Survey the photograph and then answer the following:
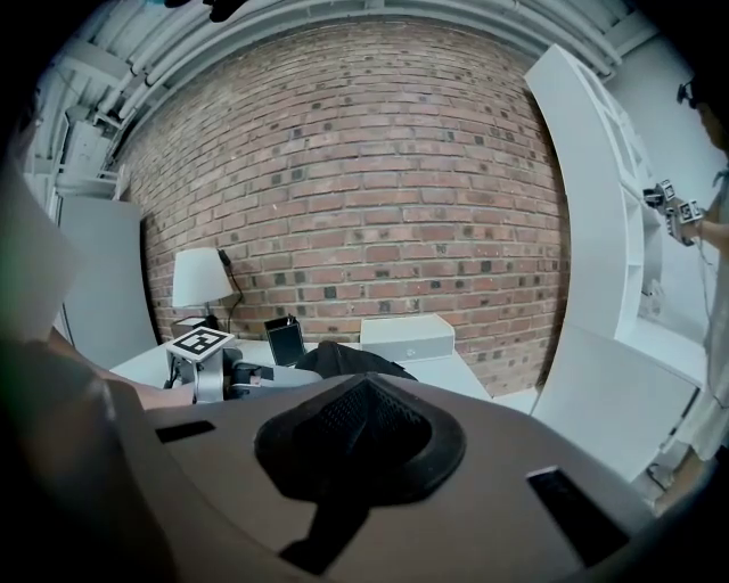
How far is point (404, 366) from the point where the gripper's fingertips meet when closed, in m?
0.349

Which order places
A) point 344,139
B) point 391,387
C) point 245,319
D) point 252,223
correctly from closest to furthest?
point 391,387 < point 344,139 < point 252,223 < point 245,319

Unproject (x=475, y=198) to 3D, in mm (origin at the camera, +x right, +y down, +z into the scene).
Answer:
(369, -312, 486)

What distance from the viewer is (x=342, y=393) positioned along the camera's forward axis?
0.083 metres

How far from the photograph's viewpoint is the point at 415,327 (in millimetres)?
470

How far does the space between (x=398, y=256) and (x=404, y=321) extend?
0.205 metres

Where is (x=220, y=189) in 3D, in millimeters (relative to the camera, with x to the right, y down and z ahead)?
(-594, -412, 515)

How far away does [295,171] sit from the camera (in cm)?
49.7

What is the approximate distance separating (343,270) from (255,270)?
33.2cm

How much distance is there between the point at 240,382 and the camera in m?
0.146

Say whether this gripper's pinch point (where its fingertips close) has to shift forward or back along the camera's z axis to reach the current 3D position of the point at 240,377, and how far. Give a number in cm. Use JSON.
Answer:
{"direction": "forward", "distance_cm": 4.3}

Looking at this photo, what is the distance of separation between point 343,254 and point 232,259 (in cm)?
44.3

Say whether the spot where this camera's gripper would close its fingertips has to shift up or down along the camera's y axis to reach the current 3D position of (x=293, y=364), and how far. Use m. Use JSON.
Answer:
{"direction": "down", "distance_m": 0.155}

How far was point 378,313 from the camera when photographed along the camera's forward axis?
574 mm

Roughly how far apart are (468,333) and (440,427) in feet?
2.090

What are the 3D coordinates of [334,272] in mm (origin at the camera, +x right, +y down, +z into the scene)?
(-105, -59, 556)

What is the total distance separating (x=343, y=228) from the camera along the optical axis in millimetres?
528

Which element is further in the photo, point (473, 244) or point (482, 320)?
point (482, 320)

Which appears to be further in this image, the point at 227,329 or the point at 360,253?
the point at 227,329

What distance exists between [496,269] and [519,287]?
0.143 m

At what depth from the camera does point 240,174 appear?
50.3 centimetres

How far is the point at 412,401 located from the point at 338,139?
0.702 m

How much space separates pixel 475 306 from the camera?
0.555 meters

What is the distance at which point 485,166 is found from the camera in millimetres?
460

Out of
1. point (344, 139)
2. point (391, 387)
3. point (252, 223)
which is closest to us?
point (391, 387)

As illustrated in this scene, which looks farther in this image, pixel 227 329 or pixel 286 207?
pixel 227 329

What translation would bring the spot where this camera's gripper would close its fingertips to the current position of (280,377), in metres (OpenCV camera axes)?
(-0.089, 0.044, 0.063)
